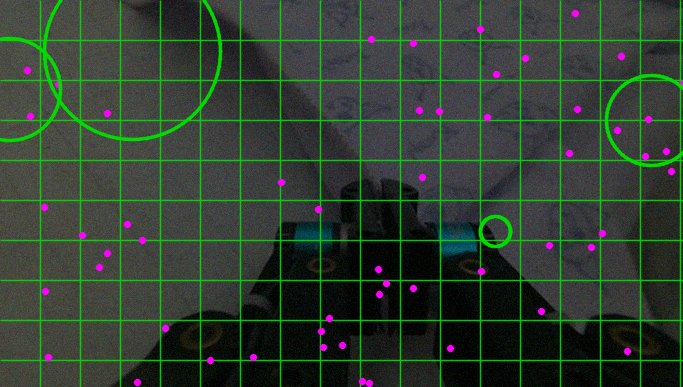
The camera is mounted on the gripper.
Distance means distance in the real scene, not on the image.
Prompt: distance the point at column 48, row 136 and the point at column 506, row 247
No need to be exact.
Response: About 16 cm.

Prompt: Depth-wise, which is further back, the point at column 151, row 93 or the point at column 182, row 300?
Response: The point at column 151, row 93.

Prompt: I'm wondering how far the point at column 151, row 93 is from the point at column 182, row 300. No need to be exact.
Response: About 9 cm.

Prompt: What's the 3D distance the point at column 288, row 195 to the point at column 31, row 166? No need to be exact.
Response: About 9 cm.

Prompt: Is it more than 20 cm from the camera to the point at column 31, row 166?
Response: No.

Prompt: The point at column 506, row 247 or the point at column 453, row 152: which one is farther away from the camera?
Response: The point at column 453, row 152.

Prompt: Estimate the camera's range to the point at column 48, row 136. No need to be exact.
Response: About 12 cm.

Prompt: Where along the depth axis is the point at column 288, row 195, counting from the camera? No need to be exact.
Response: About 13 cm.

